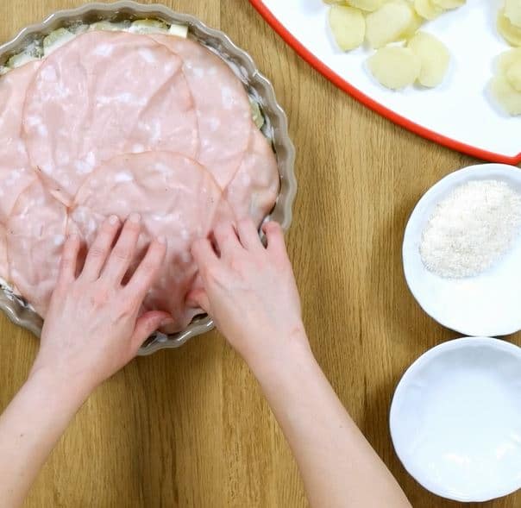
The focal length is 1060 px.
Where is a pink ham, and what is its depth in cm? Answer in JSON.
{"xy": [161, 214], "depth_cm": 97.3}
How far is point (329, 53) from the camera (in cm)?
105.1
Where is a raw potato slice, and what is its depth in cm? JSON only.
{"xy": [395, 66], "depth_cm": 102.9}
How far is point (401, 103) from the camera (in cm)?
105.4
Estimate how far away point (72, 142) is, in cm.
96.5
